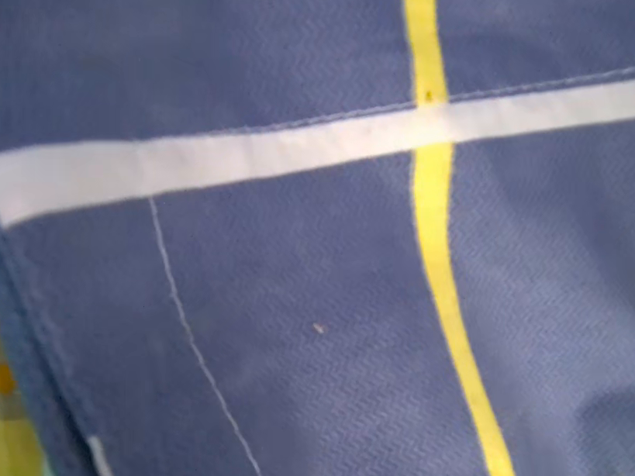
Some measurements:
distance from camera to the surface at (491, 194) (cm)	13
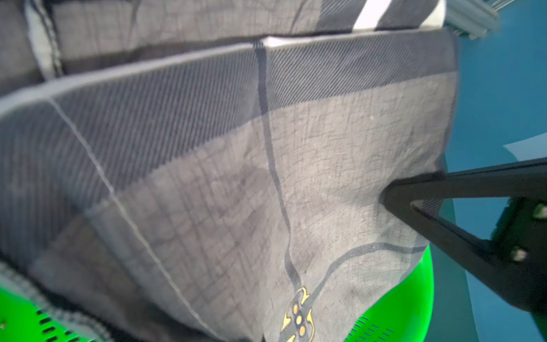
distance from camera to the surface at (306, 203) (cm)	12
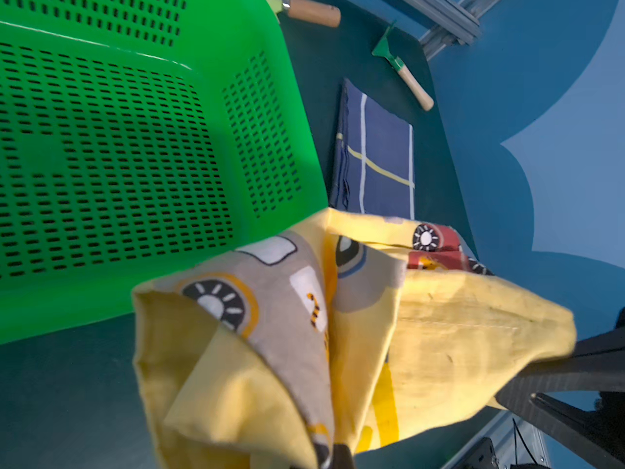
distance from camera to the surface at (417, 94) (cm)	59
